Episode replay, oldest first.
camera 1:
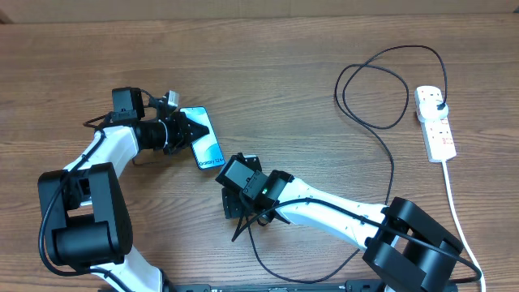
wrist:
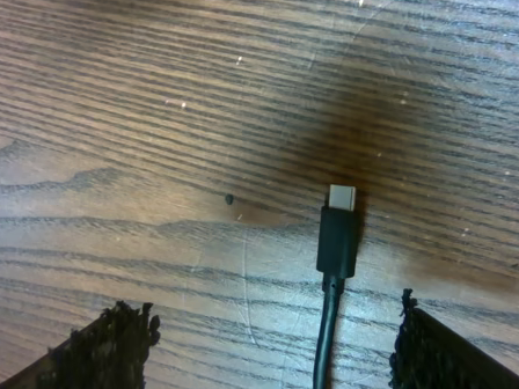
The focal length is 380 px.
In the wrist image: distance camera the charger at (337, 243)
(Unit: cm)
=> about 11.0 centimetres
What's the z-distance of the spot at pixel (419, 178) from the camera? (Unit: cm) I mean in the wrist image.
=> about 10.6 centimetres
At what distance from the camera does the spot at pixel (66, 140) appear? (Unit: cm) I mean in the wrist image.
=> about 14.7 centimetres
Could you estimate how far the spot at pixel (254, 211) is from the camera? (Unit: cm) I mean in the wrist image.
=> about 12.6 centimetres
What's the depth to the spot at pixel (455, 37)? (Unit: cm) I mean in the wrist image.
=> about 9.5 centimetres
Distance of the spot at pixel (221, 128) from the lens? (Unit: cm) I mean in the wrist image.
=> about 12.4 centimetres
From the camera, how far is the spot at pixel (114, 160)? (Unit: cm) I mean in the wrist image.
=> about 14.1 centimetres
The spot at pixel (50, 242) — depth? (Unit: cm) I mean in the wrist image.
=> about 16.2 centimetres
